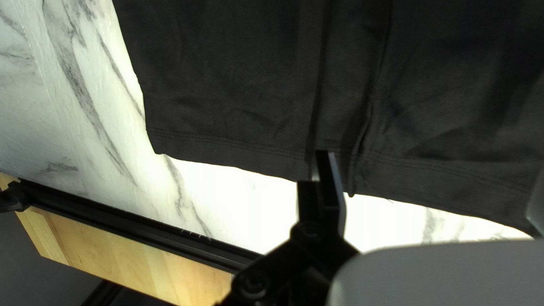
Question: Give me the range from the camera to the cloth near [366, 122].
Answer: about 0.196 metres

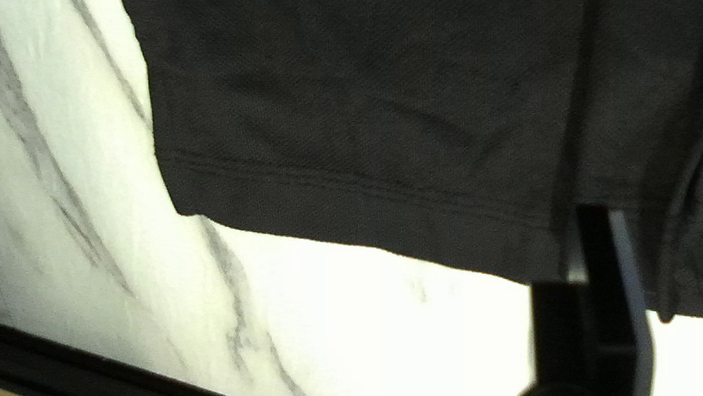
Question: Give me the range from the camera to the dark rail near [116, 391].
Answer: about 0.344 metres

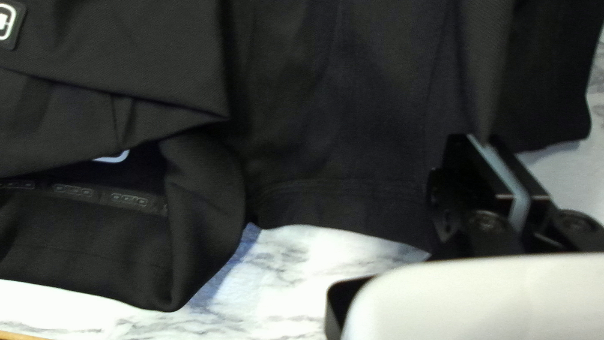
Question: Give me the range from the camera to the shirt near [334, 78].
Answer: about 0.249 metres

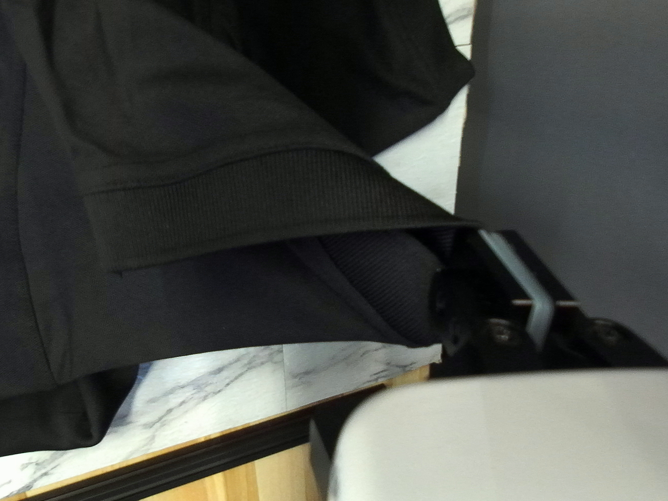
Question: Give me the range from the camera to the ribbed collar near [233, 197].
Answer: about 0.148 metres

